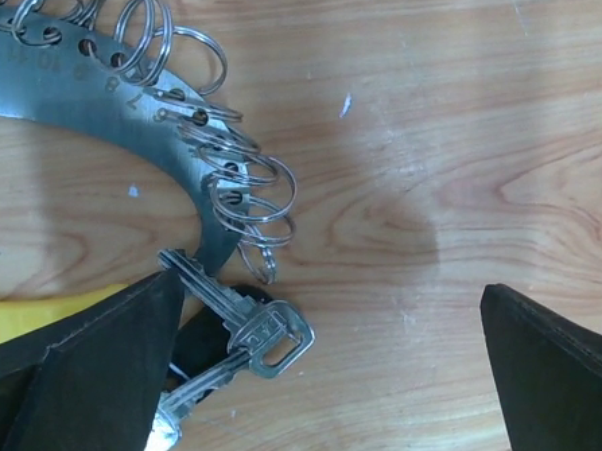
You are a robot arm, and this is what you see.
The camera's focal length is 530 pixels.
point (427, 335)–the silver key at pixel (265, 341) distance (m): 0.055
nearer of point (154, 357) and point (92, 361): point (92, 361)
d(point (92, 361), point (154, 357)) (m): 0.034
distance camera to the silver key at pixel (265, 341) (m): 0.163
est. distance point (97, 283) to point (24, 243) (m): 0.022
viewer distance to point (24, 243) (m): 0.148
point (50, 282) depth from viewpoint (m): 0.152
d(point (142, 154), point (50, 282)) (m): 0.045
